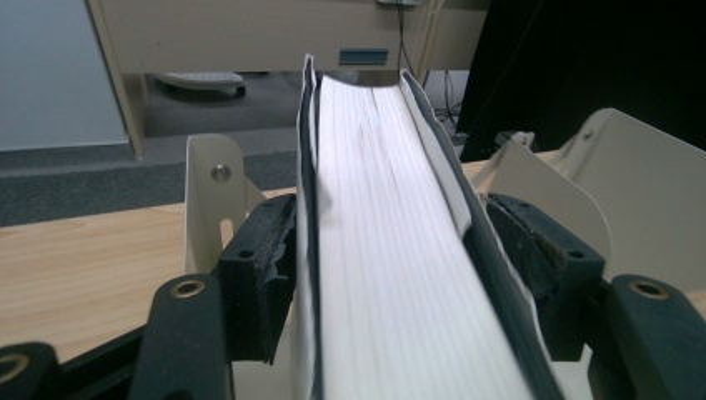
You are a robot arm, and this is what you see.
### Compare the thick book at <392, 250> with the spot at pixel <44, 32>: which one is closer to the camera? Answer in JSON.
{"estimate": "thick book at <392, 250>"}

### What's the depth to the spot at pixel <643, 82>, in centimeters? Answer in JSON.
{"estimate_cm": 100.7}

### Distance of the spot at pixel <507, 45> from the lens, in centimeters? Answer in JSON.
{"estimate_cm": 134.1}

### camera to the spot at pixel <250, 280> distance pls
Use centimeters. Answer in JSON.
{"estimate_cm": 6.9}

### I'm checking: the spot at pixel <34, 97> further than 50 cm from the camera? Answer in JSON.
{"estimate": true}

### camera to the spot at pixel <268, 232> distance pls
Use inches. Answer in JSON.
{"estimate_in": 3.2}

